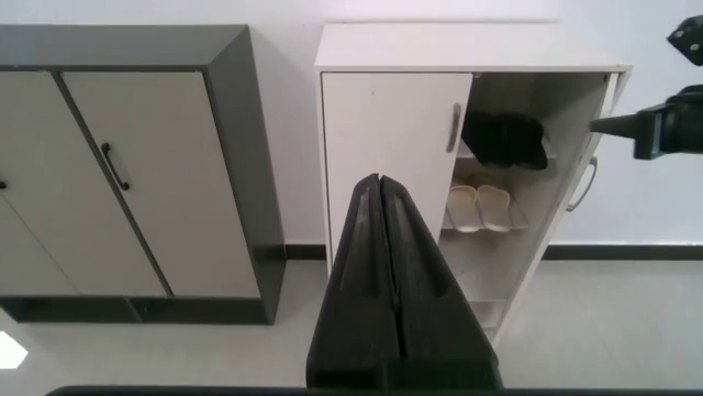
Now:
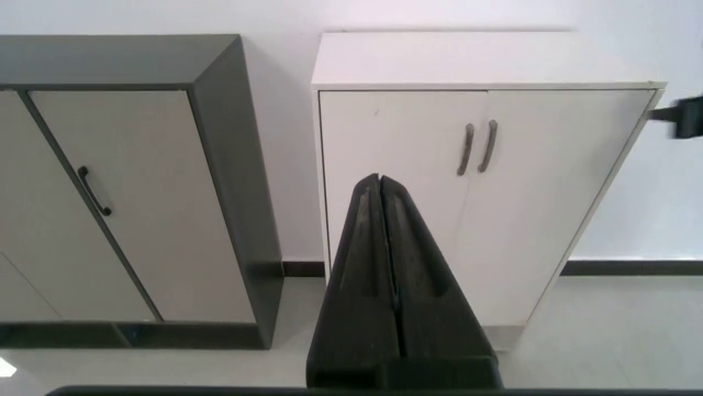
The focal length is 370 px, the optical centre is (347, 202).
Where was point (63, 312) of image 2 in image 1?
[80, 287]
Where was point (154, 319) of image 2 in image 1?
[165, 293]
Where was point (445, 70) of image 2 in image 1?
[435, 55]
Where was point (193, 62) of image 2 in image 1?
[207, 48]
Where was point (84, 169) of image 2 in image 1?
[106, 146]
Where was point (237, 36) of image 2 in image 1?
[246, 27]
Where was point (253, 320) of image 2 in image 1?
[258, 295]
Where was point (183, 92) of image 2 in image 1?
[199, 74]
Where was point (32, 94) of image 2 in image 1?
[64, 74]
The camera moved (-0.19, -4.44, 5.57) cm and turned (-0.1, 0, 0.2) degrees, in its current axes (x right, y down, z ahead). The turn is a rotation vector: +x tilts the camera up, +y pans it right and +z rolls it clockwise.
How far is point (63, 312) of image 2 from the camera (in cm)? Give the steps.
In image 1: (80, 287)
Lens distortion: small
Without the rotation = (80, 287) rotated by (0.1, 0, -0.2) degrees = (80, 287)
Disparity in y = 287 - 312 = -25 px
Pixels from centre = 287 - 202 = 85 px
Depth = (focal length * move down - pixels from centre * move ahead) / disparity = (370 * (-4.44) - 85 * 5.57) / (-25) = (-1642.8 - 473.45) / (-25) = -2116.25 / (-25) = 84.7 cm
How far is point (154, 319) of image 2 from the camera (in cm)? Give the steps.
In image 1: (165, 293)
Lens distortion: small
Without the rotation = (165, 293) rotated by (0.1, 0, -0.2) degrees = (165, 293)
Disparity in y = 293 - 319 = -26 px
Pixels from centre = 293 - 202 = 91 px
Depth = (focal length * move down - pixels from centre * move ahead) / disparity = (370 * (-4.44) - 91 * 5.57) / (-26) = (-1642.8 - 506.87) / (-26) = -2149.67 / (-26) = 82.7 cm
